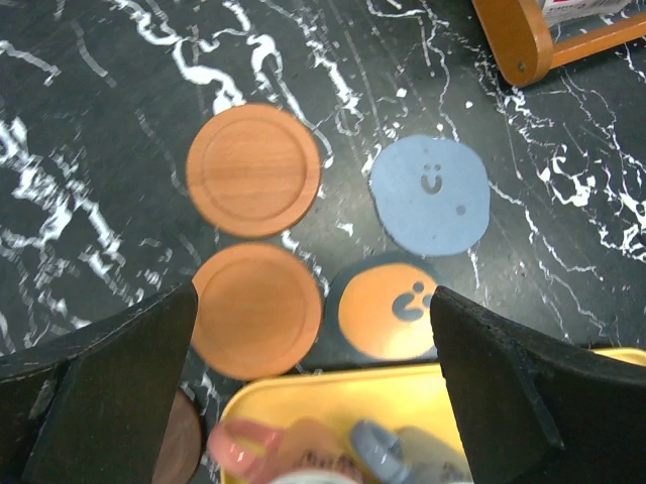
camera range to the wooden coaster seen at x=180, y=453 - 26 cm
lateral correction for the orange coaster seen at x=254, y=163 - Left
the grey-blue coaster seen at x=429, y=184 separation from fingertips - 16 cm
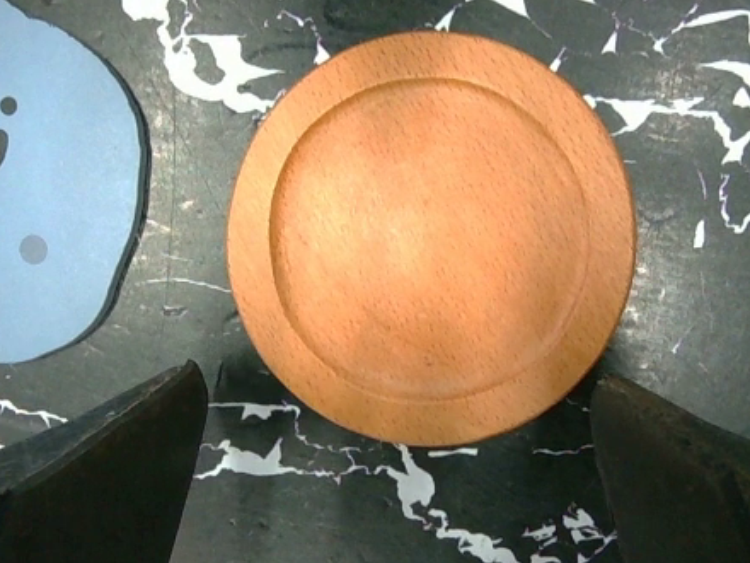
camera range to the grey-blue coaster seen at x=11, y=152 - 16 cm
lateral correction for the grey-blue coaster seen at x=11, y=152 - Left
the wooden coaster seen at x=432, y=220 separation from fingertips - 4 cm
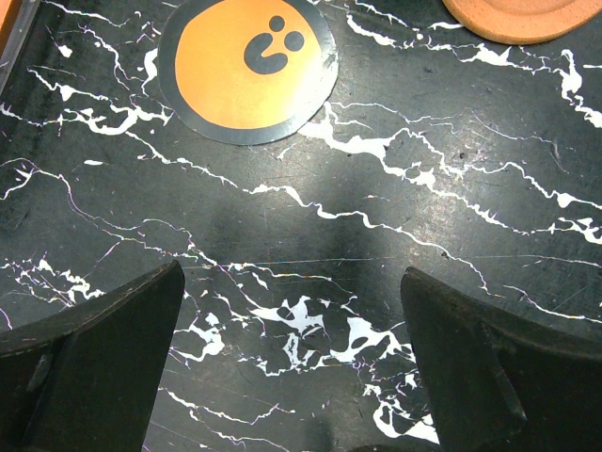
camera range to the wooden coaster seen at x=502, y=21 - 17 cm
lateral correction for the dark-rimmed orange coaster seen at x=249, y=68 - Left
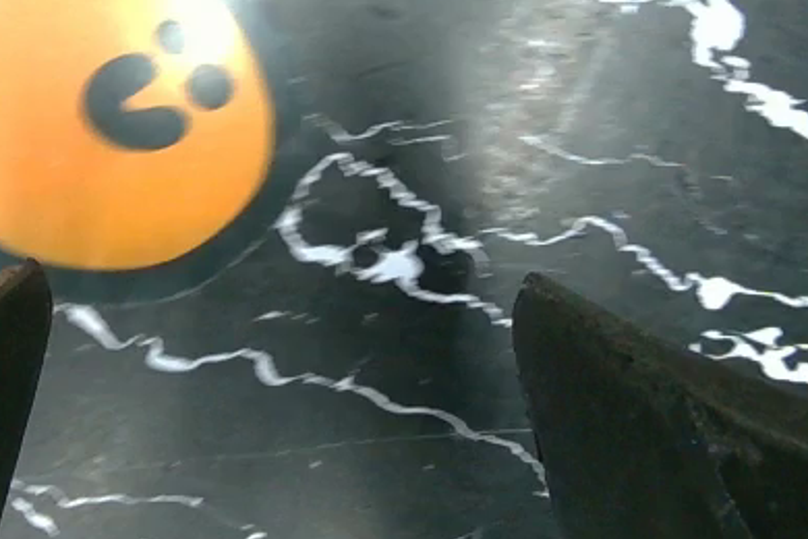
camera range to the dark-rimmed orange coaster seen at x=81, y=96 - 17 cm
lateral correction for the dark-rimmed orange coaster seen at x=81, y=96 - Left
